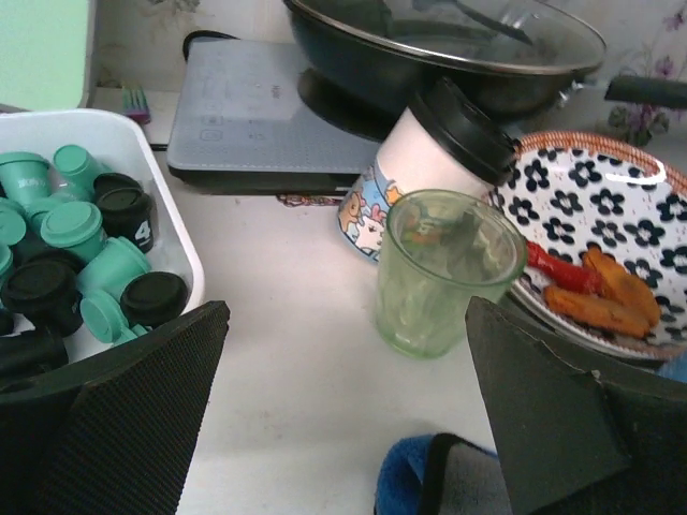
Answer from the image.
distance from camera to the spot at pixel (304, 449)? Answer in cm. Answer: 23
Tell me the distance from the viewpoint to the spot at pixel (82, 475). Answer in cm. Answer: 7
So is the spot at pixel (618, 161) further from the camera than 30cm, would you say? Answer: yes
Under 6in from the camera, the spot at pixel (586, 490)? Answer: yes
